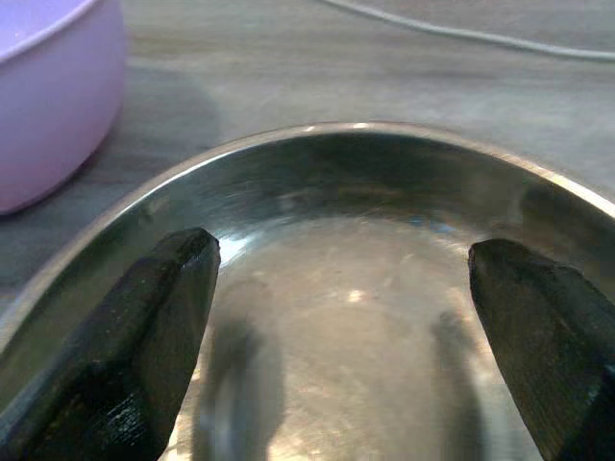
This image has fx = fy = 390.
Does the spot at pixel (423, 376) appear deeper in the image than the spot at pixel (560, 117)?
No

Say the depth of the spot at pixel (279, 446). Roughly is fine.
97 mm

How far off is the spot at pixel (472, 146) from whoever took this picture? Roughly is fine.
113 mm

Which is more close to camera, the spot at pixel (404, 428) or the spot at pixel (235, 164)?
The spot at pixel (404, 428)

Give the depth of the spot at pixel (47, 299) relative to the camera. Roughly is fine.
92 mm

